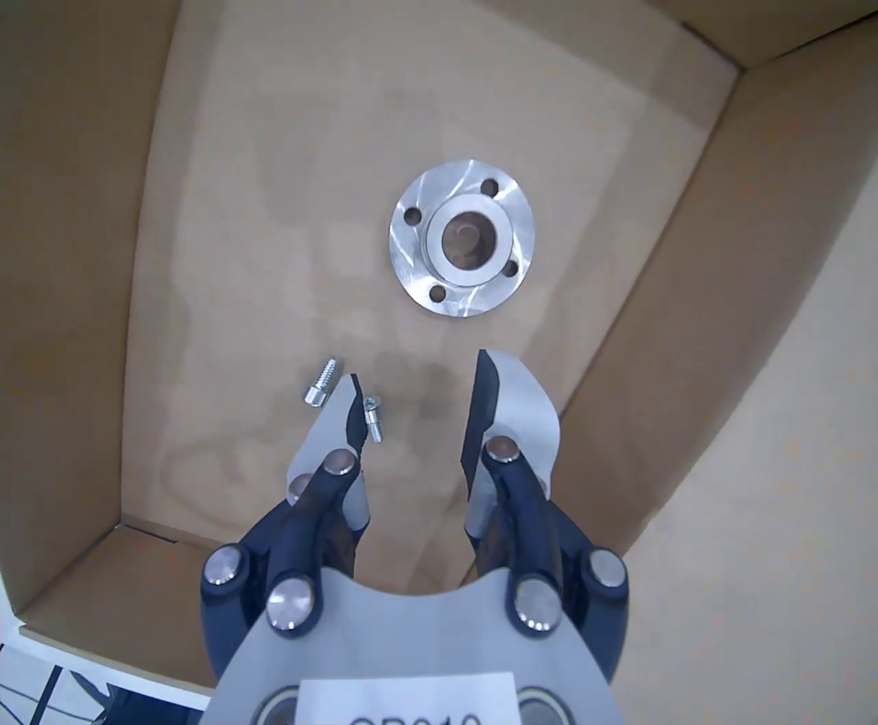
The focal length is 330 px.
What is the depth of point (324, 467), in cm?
8.3
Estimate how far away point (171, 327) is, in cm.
13.8
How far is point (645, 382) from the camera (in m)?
0.120
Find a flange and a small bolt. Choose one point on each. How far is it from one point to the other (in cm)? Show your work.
Flange: at (461, 227), depth ≈ 12.5 cm
Small bolt: at (318, 391), depth ≈ 14.4 cm
Offset across the image ≈ 8.9 cm
Depth offset = 14.4 - 12.5 = 1.9 cm
Distance = sqrt(offset across the image^2 + depth offset^2) = sqrt(8.9^2 + 1.9^2) = 9.1 cm
